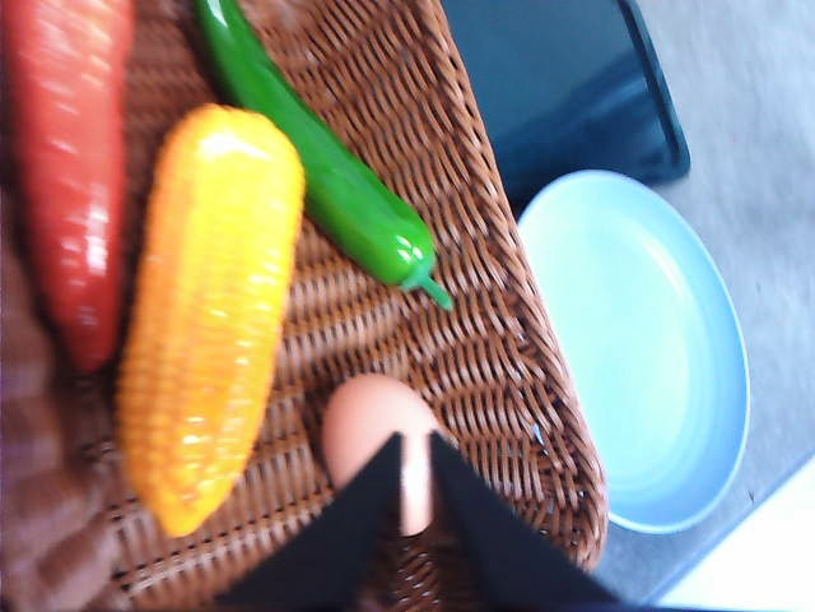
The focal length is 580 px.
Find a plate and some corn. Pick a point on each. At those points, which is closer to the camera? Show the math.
Plate: pixel (632, 286), depth: about 37.6 cm
Corn: pixel (224, 211), depth: about 18.5 cm
Compare the depths: 18.5 < 37.6
Closer to the camera: corn
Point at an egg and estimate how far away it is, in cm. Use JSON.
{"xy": [372, 407], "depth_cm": 20.9}
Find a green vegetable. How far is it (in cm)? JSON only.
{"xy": [372, 223], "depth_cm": 23.2}
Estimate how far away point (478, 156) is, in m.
0.243
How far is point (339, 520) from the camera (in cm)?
8.9
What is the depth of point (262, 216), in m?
0.191
